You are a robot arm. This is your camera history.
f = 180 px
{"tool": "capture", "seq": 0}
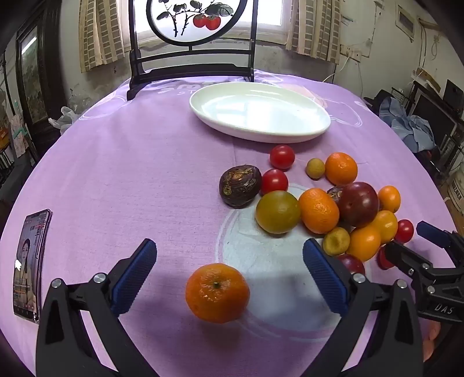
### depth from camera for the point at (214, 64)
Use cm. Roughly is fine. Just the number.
42

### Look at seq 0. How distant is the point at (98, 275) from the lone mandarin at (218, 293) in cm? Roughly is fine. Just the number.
7

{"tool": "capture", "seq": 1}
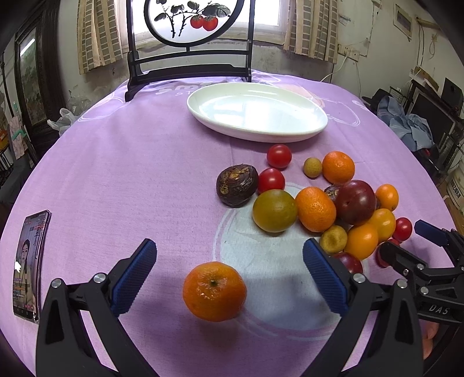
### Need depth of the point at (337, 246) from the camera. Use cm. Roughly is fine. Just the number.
13

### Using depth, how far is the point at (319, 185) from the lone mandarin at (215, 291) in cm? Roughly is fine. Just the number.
17

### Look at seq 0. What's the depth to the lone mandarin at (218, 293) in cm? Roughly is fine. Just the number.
10

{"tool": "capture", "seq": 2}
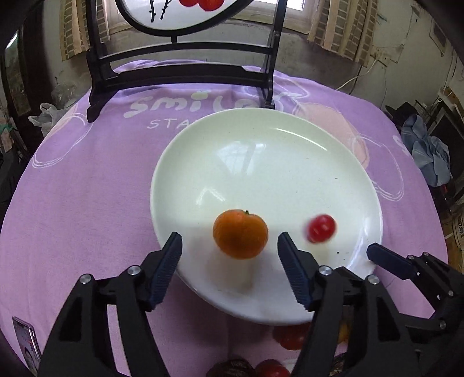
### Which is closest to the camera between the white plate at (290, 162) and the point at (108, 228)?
point at (108, 228)

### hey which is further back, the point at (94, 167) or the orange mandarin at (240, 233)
point at (94, 167)

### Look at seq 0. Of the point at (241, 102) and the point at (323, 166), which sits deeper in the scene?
point at (241, 102)

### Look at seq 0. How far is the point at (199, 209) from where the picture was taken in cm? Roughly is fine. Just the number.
17

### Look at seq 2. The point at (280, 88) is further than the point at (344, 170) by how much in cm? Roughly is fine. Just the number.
13

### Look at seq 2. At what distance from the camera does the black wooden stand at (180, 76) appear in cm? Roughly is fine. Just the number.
27

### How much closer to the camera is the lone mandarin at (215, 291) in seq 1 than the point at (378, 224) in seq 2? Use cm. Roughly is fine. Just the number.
5

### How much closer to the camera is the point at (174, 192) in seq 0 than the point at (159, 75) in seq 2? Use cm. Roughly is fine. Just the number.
8

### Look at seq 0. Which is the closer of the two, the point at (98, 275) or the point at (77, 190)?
point at (98, 275)

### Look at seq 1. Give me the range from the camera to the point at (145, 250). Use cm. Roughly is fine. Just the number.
9

